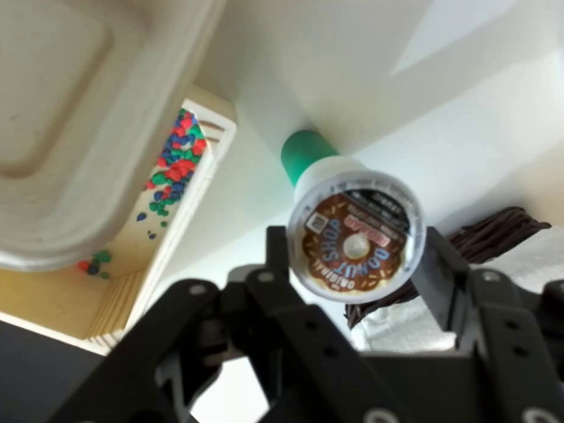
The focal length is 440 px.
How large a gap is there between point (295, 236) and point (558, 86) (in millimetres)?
201

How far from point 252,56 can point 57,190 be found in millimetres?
135

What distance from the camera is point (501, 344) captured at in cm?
9.1

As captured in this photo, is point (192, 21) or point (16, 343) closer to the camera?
point (192, 21)

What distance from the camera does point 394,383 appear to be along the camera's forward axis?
8.7 cm

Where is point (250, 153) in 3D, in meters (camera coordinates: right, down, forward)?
(-0.018, -0.033, 0.253)

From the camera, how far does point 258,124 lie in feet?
0.81

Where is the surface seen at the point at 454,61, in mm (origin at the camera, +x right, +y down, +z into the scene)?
(95, -83, 249)

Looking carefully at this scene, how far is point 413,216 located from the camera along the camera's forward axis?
0.522 feet

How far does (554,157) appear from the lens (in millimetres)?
278

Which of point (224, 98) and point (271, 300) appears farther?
point (224, 98)

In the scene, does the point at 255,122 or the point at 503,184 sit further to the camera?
the point at 503,184

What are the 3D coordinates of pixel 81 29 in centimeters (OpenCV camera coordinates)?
(-7.6, -6.9, 16.6)

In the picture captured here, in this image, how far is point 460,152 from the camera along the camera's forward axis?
269 millimetres

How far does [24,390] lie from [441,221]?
13.39 inches

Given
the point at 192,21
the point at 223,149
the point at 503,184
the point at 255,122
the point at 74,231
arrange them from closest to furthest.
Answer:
the point at 74,231 < the point at 192,21 < the point at 223,149 < the point at 255,122 < the point at 503,184

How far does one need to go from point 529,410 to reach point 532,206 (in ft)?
0.82

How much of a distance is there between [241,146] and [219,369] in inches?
6.03

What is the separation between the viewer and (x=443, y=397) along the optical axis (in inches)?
3.36

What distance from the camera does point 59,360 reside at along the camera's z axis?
1.108 feet

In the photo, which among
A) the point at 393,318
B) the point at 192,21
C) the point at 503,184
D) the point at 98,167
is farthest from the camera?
the point at 503,184

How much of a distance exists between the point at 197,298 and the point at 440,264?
0.08 meters

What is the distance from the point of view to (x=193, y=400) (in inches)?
4.41
